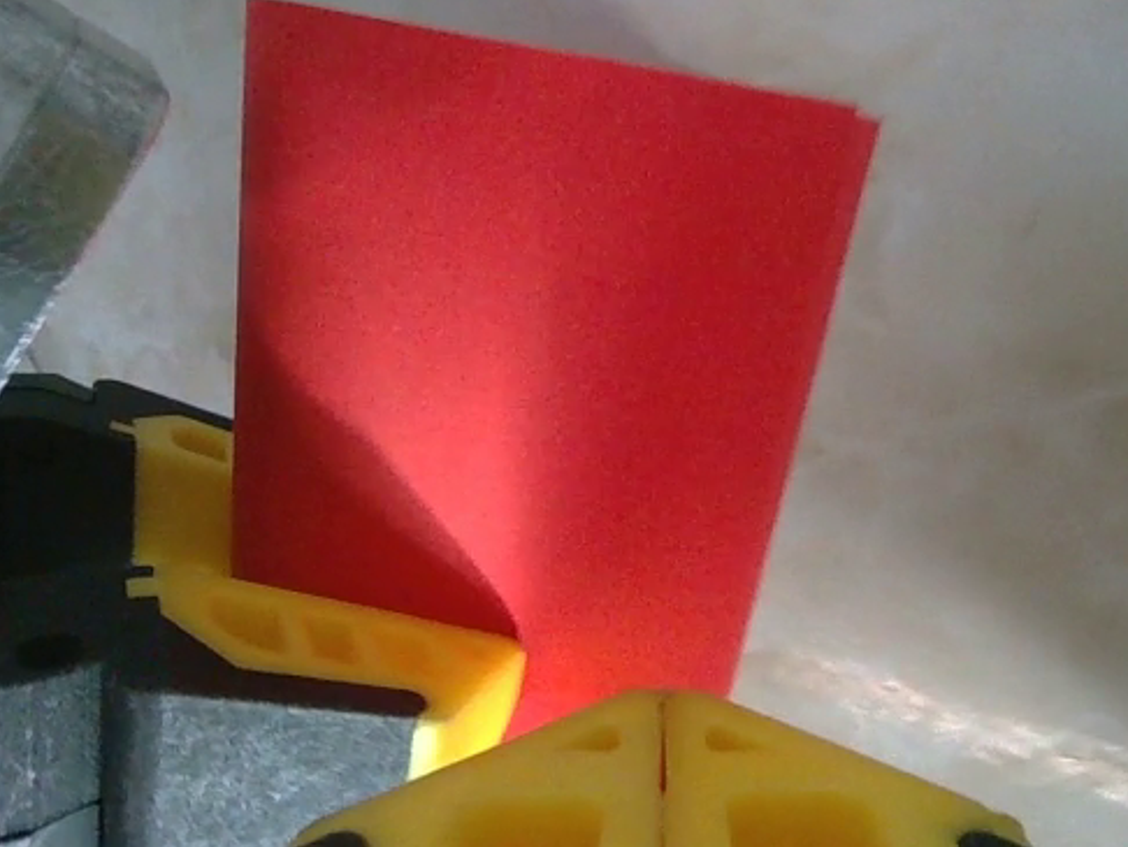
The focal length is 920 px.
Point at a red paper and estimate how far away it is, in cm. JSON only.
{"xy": [537, 277], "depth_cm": 11.9}
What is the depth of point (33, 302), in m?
0.096
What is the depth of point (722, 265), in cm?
11.7
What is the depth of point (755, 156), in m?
0.114
